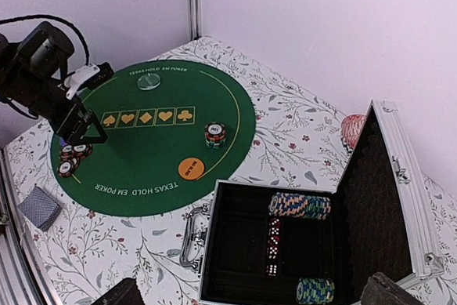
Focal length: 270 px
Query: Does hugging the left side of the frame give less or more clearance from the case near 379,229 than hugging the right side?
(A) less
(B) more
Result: B
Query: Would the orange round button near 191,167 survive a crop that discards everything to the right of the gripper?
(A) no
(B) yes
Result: B
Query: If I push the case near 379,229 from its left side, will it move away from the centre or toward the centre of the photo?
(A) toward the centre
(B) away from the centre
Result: B
